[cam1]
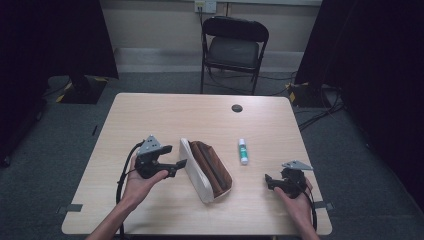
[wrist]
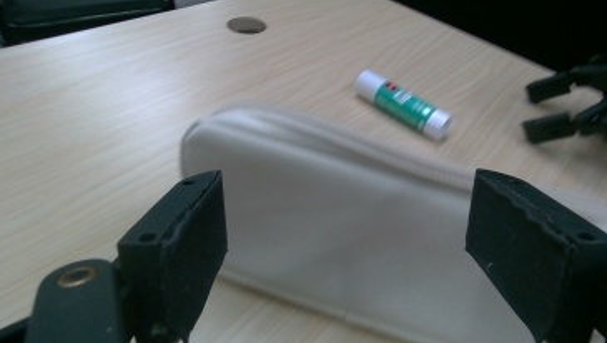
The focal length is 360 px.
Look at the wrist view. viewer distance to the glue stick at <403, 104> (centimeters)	33.3
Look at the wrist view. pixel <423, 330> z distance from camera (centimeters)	20.4
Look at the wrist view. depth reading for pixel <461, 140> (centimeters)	33.8
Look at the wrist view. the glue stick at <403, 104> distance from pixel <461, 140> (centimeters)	6.7
